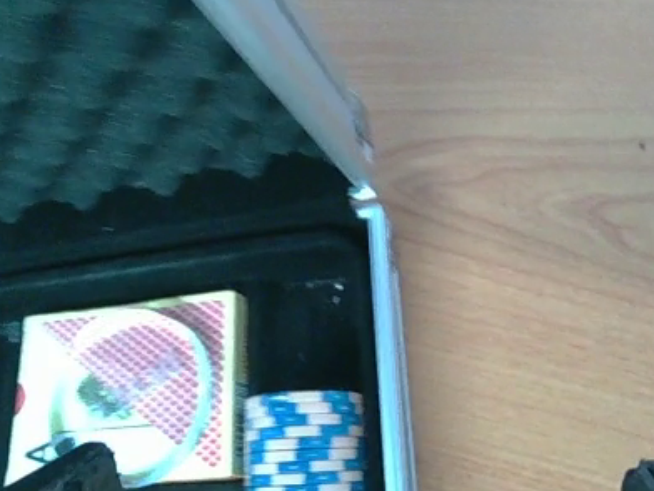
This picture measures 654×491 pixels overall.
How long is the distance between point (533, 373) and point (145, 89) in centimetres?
15.4

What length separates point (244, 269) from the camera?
23.6 cm

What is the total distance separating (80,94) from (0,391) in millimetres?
160

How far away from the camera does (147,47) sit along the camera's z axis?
0.528ft

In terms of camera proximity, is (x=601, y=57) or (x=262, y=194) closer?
(x=262, y=194)

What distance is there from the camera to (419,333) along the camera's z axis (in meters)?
0.239

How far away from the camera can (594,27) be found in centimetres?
25.5

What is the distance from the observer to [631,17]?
25.1cm

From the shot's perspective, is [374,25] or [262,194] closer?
[262,194]

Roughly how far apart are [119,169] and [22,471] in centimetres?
11.6

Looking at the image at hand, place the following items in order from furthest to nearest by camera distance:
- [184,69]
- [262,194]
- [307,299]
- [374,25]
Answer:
[374,25] → [307,299] → [262,194] → [184,69]

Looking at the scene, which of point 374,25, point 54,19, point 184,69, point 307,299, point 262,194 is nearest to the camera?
point 54,19

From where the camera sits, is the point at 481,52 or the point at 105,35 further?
the point at 481,52

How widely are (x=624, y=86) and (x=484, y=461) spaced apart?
150mm

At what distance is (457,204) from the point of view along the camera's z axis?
0.250m

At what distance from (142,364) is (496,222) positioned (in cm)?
13.8

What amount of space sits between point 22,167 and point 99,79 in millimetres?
66

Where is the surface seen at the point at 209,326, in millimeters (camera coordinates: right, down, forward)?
(-41, 29, 234)

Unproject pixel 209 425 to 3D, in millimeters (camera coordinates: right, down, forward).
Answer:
(-39, 59, 218)

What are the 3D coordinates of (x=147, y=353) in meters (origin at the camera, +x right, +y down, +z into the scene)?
(-0.063, 0.038, 0.234)

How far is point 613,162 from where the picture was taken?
0.236 m

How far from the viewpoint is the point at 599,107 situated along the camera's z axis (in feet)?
0.799

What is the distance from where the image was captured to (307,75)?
161 mm
